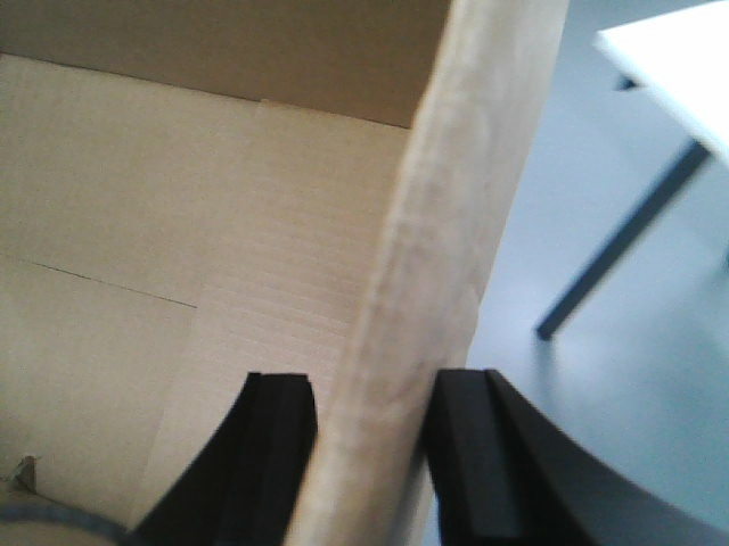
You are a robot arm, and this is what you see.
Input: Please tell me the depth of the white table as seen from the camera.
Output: 85.5 cm
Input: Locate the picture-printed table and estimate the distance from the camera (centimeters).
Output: no picture-printed table visible
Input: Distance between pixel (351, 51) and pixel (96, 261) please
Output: 20.3 cm
